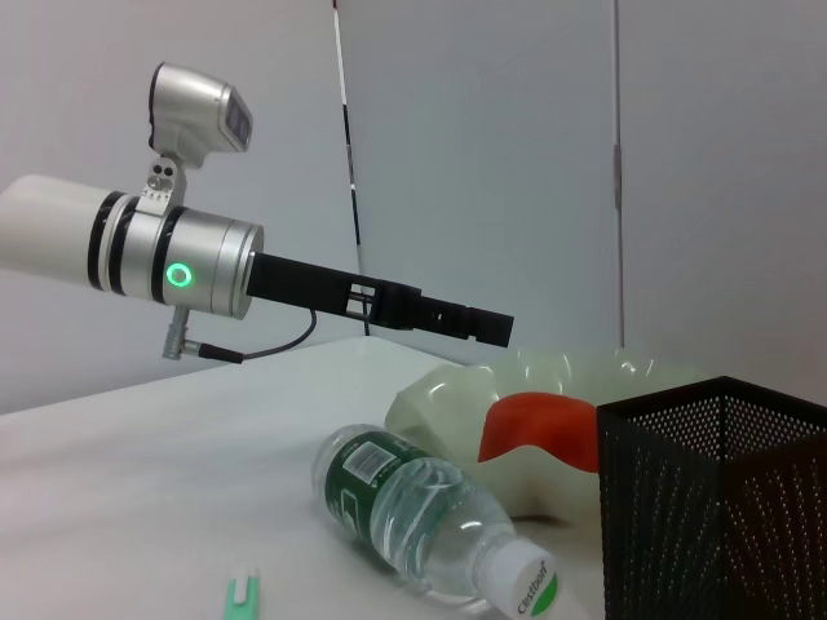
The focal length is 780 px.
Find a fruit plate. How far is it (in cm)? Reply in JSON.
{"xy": [433, 401], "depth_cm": 57.2}
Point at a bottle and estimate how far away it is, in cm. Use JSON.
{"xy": [414, 510], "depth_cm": 39.3}
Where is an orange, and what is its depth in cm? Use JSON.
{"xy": [543, 433], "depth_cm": 44.8}
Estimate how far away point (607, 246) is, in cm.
61.1
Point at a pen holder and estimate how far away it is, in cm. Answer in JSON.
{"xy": [722, 504], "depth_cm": 27.8}
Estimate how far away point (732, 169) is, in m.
0.512
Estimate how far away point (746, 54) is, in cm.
48.8
